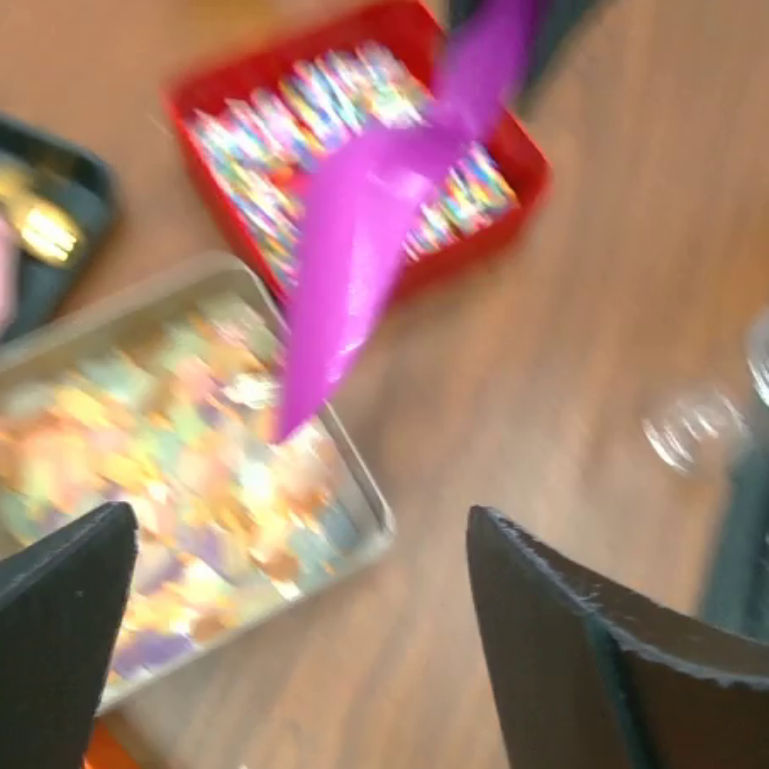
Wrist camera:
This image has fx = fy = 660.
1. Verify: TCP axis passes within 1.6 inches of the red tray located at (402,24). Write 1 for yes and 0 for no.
0
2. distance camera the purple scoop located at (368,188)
The depth at the purple scoop located at (368,188) is 8.0 inches.
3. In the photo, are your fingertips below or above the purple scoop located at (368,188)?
The fingertips appear below the purple scoop located at (368,188) in the photo.
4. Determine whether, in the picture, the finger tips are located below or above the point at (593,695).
The finger tips appear above the point at (593,695) in the picture.
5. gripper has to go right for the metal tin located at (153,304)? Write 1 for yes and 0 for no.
0
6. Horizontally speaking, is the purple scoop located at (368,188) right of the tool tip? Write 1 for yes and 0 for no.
1
